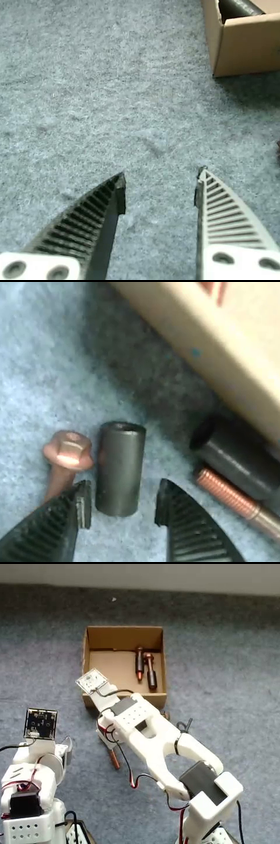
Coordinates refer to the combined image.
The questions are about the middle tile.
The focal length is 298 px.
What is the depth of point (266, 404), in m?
0.077
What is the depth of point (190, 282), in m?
0.062
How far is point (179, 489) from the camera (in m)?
0.118
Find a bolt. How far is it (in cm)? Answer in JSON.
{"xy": [66, 453], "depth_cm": 11.0}
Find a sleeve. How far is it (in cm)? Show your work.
Pixel: (120, 462)
Endpoints: (96, 467), (141, 471)
Apparent span = sqrt((141 - 96)^2 + (471 - 467)^2) = 45 px
Real span: about 1.8 cm
Depth = focal length * real span / apparent span = 298 * 1.8 / 45 = 11.9 cm
